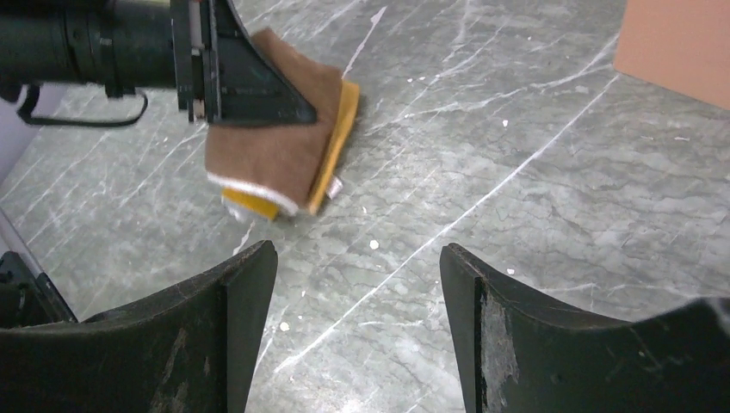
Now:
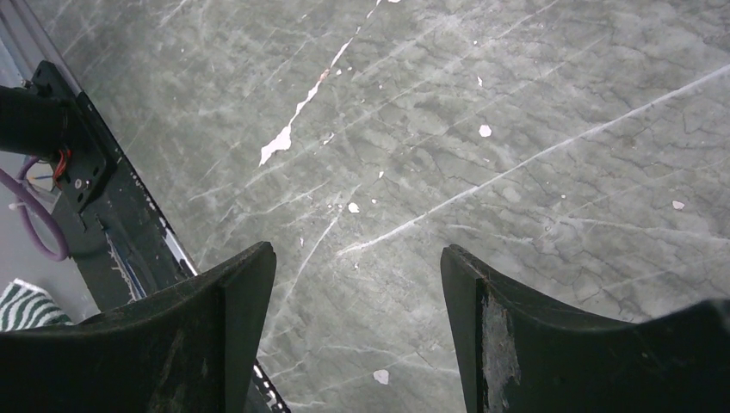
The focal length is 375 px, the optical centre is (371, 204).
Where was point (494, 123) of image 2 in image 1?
[379, 237]
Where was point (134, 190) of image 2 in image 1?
hidden
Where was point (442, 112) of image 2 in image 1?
[342, 236]
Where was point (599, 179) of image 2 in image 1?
hidden
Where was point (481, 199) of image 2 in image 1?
[380, 297]
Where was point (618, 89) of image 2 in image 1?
[454, 199]
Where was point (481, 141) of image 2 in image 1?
[373, 252]
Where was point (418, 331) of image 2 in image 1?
out of view
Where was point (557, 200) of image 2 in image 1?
[433, 286]
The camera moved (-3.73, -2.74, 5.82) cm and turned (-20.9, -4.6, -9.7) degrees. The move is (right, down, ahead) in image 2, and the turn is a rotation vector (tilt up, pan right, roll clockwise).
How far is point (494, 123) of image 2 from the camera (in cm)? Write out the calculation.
In image 1: (379, 237)
Lens distortion: small
Without the rotation = (379, 237) rotated by (20.9, 4.6, 9.7) degrees = (416, 101)
Shift in x = 416 - 494 = -78 px
Pixels from centre = 416 - 371 = 45 px
Depth = (focal length * move right - pixels from centre * move ahead) / shift = (375 * (-3.73) - 45 * 5.82) / (-78) = (-1398.75 - 261.9) / (-78) = -1660.65 / (-78) = 21.3 cm
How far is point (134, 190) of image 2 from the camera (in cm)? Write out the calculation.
In image 1: hidden, so can't triangulate
Depth ~ 35.1 cm
